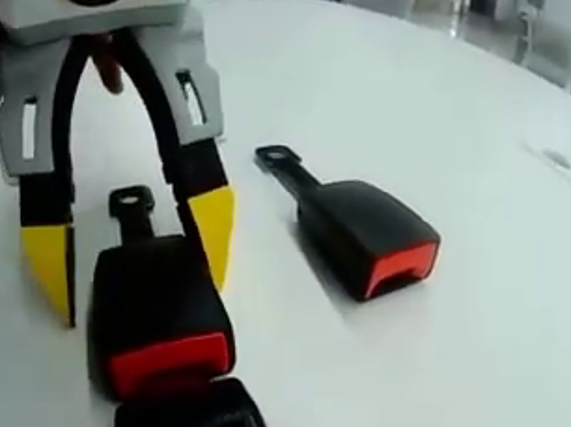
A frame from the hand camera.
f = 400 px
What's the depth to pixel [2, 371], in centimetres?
Its depth is about 12.9 cm.
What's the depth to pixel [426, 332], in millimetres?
Maybe 174 mm.
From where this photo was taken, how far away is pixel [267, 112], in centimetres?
Depth: 38.1 cm.
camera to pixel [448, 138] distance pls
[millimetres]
Close to 377 mm.
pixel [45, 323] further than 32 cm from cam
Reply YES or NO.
NO
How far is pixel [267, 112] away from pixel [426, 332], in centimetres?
My estimate is 27.0 cm.
